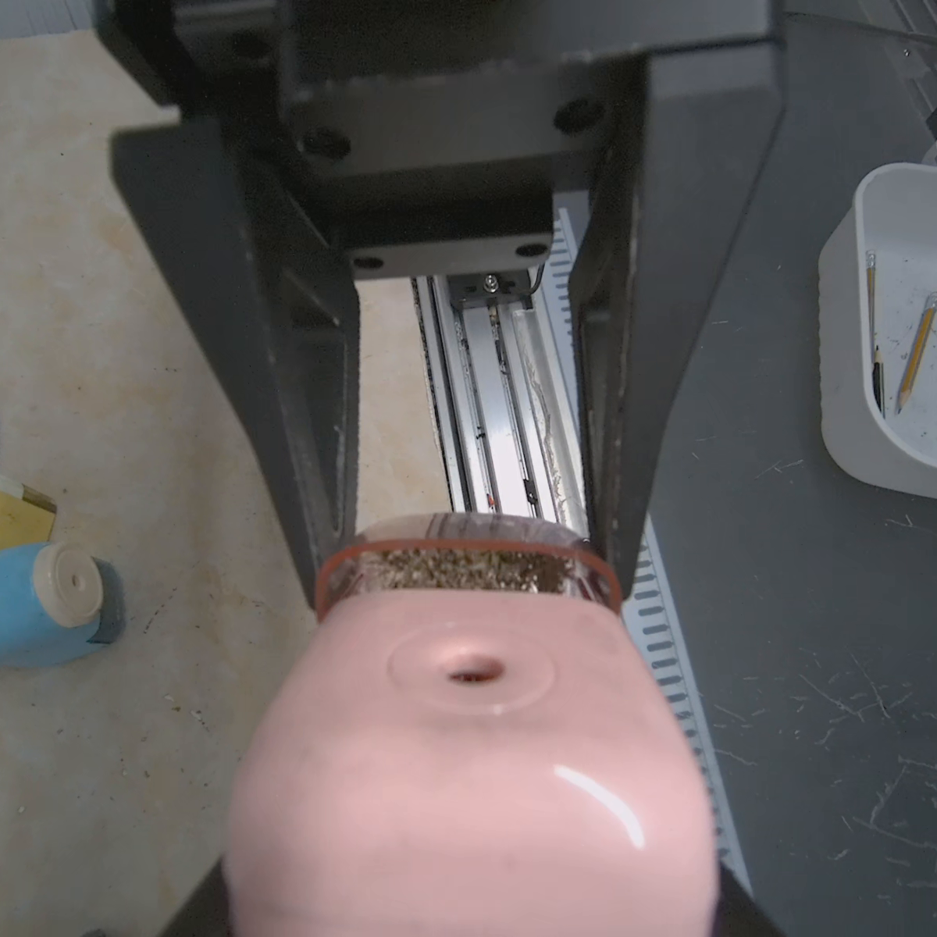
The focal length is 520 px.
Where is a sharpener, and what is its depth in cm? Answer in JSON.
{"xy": [462, 771], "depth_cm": 5.2}
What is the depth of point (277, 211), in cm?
8.6
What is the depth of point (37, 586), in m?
0.271
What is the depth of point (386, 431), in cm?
39.5
